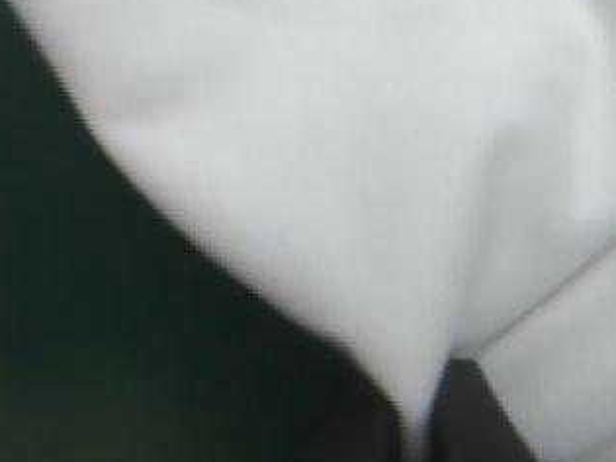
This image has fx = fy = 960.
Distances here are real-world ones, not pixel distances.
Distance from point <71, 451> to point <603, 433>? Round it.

7 cm

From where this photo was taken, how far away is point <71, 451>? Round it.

14 cm

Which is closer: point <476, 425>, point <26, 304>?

point <476, 425>

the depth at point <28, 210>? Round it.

14 cm

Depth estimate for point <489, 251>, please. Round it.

13 cm

